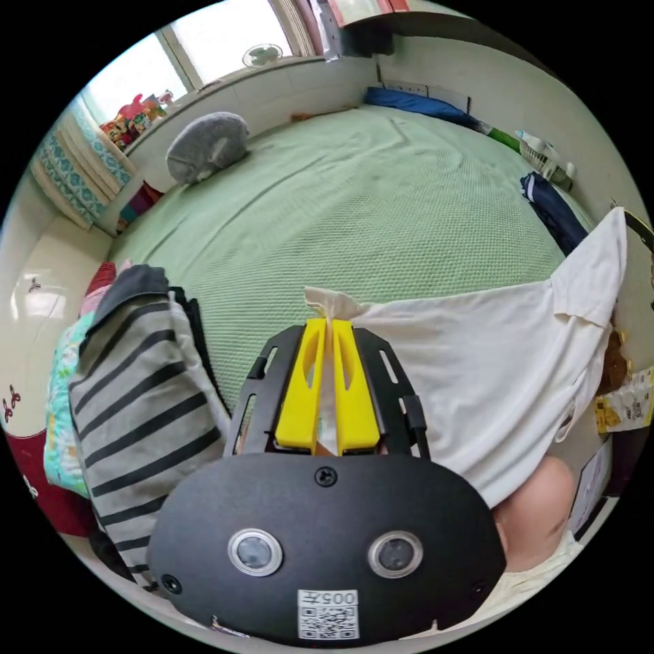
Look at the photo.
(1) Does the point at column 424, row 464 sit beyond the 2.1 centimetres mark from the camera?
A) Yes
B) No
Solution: A) Yes
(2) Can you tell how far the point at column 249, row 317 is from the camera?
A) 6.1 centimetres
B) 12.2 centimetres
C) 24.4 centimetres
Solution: C) 24.4 centimetres
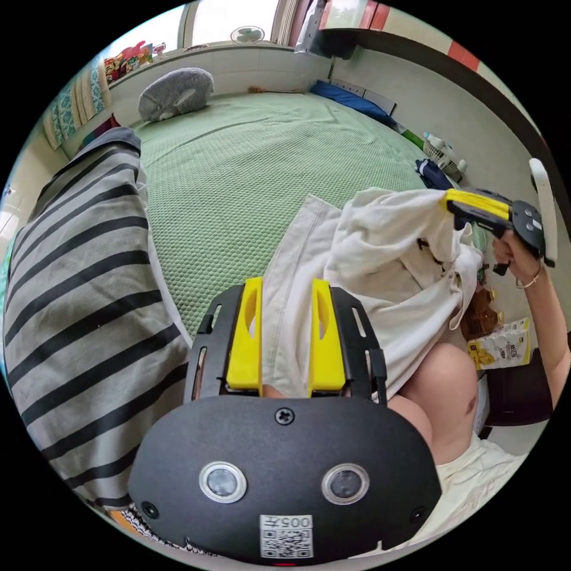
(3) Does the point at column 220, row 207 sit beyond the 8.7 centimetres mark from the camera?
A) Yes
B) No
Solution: A) Yes
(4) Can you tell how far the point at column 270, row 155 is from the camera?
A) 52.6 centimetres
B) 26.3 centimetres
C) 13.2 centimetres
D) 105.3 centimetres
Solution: B) 26.3 centimetres
